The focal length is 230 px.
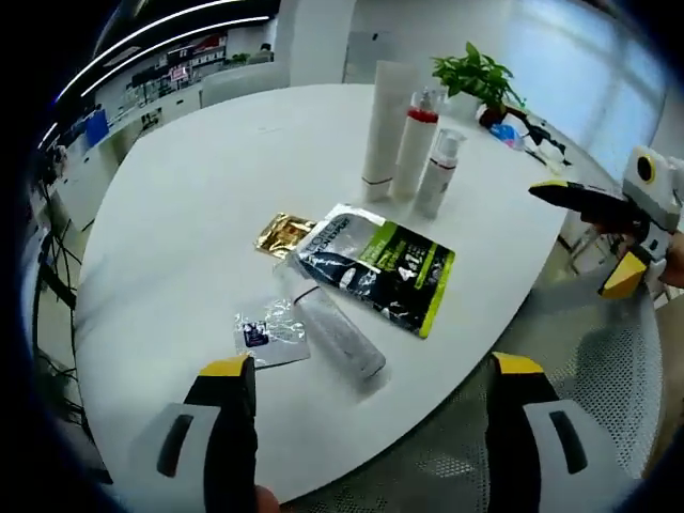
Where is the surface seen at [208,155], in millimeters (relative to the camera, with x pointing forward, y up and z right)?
(345, 220, -320)

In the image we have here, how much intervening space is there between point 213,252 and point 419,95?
302 millimetres

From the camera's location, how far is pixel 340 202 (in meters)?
0.289

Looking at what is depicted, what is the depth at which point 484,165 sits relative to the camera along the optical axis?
46.0 cm

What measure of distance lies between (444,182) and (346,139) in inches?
10.46

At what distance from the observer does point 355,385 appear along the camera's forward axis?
164 millimetres

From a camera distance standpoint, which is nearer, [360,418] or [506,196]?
[360,418]

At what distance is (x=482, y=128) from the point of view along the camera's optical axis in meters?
0.730

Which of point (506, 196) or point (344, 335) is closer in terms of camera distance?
point (344, 335)

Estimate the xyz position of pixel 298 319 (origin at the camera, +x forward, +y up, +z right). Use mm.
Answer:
(191, -50, -58)

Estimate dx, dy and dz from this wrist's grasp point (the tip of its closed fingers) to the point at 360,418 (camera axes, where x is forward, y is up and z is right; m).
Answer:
(0.023, -0.072, 0.000)

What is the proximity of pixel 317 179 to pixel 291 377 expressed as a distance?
270 millimetres

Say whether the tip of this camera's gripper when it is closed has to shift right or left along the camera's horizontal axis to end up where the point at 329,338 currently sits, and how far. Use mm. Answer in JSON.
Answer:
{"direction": "left", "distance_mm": 23}

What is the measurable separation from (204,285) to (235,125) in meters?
0.493

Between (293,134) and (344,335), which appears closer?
(344,335)

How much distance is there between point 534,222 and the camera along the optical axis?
0.346 m

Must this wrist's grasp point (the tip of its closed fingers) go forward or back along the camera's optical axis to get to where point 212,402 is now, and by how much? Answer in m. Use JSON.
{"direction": "back", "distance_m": 0.067}

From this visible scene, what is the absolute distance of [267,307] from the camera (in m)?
0.192

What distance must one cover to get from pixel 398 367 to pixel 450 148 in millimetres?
231

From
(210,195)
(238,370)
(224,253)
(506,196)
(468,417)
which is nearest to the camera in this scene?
(238,370)

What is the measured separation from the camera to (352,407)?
15.2 cm

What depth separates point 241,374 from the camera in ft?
0.248

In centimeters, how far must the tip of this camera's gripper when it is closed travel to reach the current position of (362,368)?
3.5

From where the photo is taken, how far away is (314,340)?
0.182m

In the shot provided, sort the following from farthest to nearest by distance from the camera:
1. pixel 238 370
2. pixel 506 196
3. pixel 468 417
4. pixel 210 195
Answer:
pixel 506 196, pixel 210 195, pixel 468 417, pixel 238 370

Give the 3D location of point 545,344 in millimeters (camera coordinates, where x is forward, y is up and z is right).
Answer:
(190, -97, 215)

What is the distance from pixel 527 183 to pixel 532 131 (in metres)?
0.816
